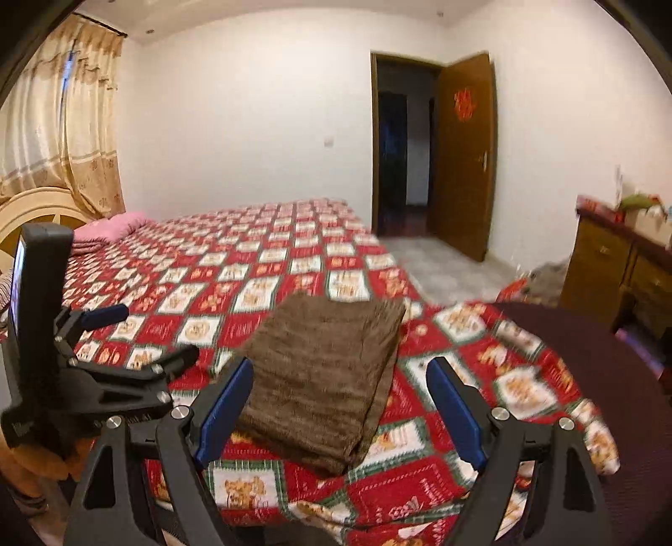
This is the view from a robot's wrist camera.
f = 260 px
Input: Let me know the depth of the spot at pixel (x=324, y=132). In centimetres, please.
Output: Around 216.5 cm.
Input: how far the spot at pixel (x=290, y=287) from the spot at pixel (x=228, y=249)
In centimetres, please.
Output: Somewhere around 38.0 cm.
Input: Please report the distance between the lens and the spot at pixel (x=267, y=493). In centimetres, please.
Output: Roughly 20.1 cm.
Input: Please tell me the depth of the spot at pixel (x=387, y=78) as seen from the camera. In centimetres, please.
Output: The spot at pixel (x=387, y=78) sits about 242.5 cm away.
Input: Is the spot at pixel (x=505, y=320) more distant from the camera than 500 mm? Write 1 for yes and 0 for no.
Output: 0
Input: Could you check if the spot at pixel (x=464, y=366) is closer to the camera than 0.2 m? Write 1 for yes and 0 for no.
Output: 0
